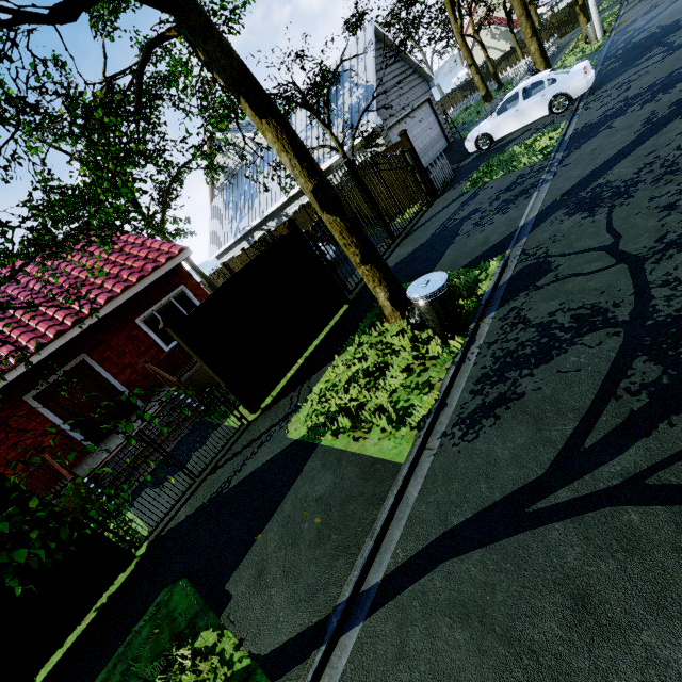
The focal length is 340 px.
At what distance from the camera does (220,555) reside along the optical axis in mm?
4543

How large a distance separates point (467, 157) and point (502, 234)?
1060cm

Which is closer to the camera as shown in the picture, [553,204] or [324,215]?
[324,215]

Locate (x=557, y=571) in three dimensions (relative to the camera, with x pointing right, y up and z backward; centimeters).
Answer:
(156, -166, -245)

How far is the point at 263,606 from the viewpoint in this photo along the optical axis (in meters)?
3.61

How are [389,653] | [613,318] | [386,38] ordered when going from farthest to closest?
1. [386,38]
2. [613,318]
3. [389,653]

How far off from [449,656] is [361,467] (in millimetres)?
2104

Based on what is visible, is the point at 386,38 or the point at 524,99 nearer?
the point at 524,99

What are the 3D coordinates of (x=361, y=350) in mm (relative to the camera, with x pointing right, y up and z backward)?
(416, -181, -6820)

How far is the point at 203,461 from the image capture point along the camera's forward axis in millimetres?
6527

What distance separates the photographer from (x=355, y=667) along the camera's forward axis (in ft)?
9.02

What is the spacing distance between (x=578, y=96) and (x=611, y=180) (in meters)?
8.49

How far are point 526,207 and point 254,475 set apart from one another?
801cm

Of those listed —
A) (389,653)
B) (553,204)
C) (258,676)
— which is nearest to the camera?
(389,653)

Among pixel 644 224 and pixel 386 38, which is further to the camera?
pixel 386 38

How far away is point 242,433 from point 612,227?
24.3 ft

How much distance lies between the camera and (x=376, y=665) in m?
2.67

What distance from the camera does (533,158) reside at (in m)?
9.76

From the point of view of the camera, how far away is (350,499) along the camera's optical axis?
13.4 feet

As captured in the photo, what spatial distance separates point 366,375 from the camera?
599 centimetres

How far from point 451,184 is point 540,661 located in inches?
555

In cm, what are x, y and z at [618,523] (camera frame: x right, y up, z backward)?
(200, -132, -246)

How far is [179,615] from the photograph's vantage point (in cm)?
415
